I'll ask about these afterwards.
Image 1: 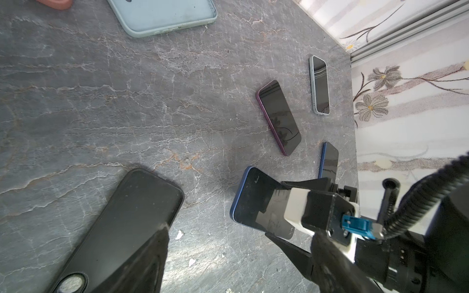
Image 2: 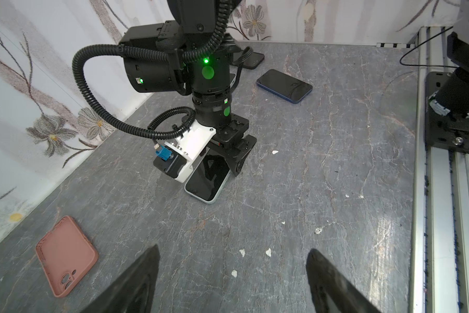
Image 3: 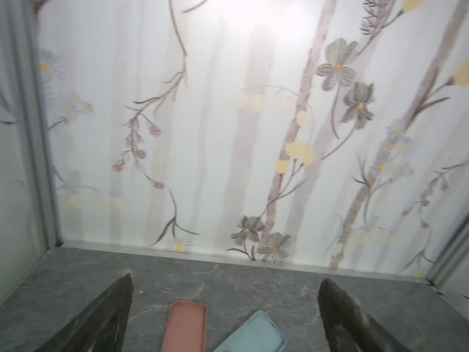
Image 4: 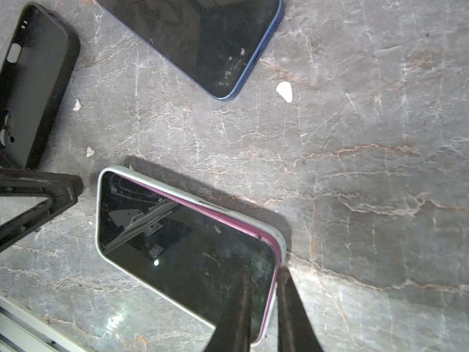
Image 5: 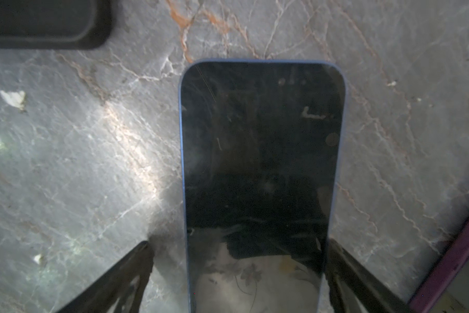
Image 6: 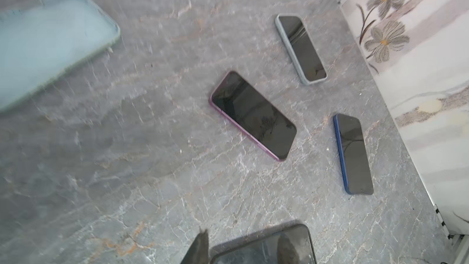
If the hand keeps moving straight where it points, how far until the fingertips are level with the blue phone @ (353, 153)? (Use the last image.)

10.2 inches.

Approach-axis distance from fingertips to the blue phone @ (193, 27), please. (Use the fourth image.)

4.2 inches.

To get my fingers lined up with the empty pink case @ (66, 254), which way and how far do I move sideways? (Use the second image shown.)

12.6 inches left.

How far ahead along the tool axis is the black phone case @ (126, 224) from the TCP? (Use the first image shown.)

2.7 inches.

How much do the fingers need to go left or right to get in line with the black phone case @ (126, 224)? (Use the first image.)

5.0 inches left.

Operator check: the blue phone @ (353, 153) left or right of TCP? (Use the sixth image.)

Right.

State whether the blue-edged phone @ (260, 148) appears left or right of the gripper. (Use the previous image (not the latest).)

Right.

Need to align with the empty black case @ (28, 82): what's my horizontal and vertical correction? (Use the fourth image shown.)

8.9 inches left, 2.1 inches up.

